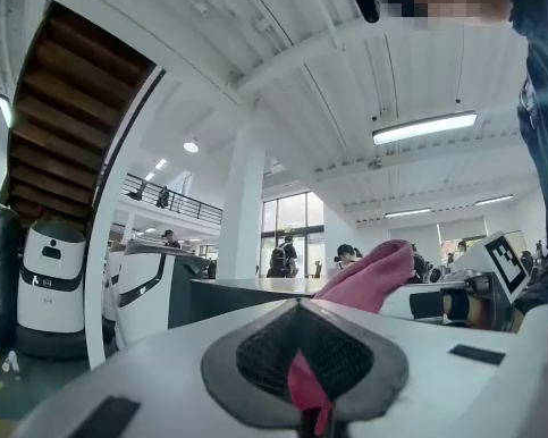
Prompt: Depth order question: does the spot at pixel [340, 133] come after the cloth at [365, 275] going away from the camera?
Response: Yes

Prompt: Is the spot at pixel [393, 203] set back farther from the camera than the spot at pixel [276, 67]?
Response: Yes

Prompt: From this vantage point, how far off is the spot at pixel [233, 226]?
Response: Around 132 centimetres

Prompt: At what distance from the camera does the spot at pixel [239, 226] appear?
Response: Around 127 centimetres

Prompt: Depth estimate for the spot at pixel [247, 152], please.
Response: Around 145 centimetres

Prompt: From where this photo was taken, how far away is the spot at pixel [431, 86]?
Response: Around 100 centimetres

